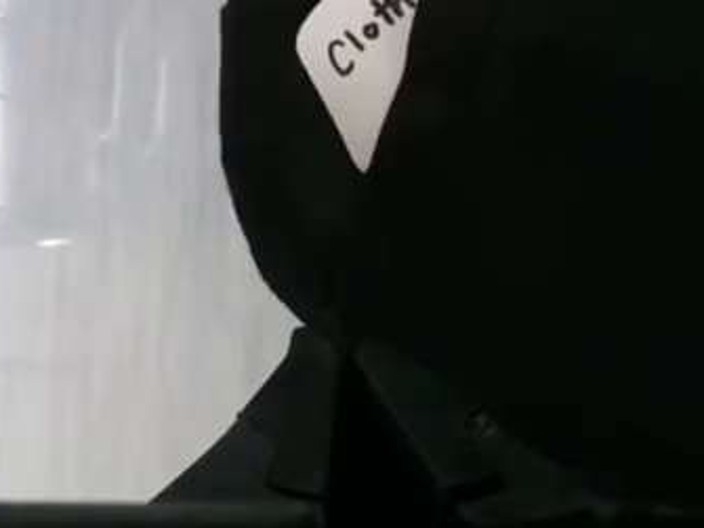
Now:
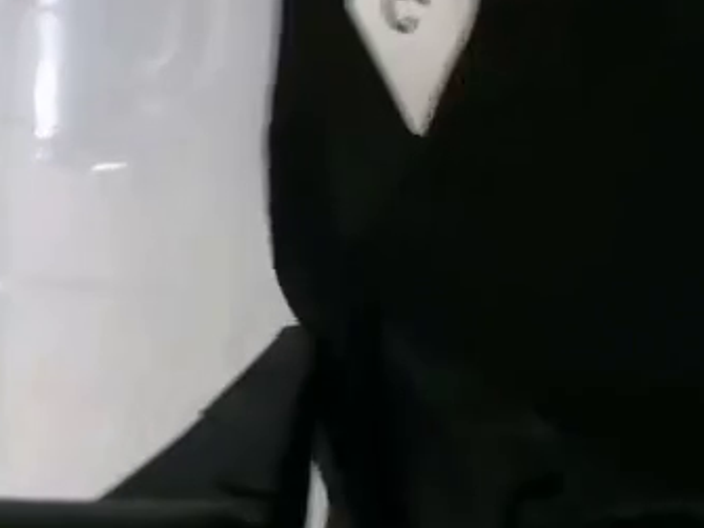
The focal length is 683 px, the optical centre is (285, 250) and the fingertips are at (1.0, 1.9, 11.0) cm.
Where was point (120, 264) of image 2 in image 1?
[67, 343]
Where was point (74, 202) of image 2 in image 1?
[20, 281]
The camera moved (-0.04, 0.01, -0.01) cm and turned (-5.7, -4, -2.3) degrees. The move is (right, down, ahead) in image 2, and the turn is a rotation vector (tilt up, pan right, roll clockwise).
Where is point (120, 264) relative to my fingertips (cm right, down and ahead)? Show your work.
Same point in image 1: (67, 343)
Lens distortion: small
With the camera's turn undone = (67, 343) rotated by (5.7, 4, 2.3) degrees = (118, 266)
Shift in x = 118 - 120 = -2 px, too small to triangulate
Depth by eye ~ 16.6 cm
Right of the camera = (x - centre x) * depth / focal length = (120 - 285) * 16.6 / 683 = -4.0 cm
Down from the camera = (y - centre y) * depth / focal length = (264 - 250) * 16.6 / 683 = 0.3 cm
Offset = (right, down, depth) - fingertips = (-4.0, 0.3, 16.6) - (1.0, 1.9, 11.0) = (-5.0, -1.6, 5.6) cm
If I closed now, would that point be between the fingertips? no
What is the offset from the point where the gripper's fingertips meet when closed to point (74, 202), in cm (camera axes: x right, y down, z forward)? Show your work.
Same point in image 1: (20, 281)
Lens distortion: small
With the camera's turn undone = (20, 281) rotated by (5.7, 4, 2.3) degrees = (74, 204)
Shift in y = 204 - 202 = 2 px, too small to triangulate
Depth by eye ~ 17.6 cm
Right of the camera = (x - centre x) * depth / focal length = (74 - 285) * 17.6 / 683 = -5.4 cm
Down from the camera = (y - centre y) * depth / focal length = (202 - 250) * 17.6 / 683 = -1.2 cm
Offset = (right, down, depth) - fingertips = (-5.4, -1.2, 17.6) - (1.0, 1.9, 11.0) = (-6.4, -3.1, 6.6) cm
If I closed now, would that point be between the fingertips? no
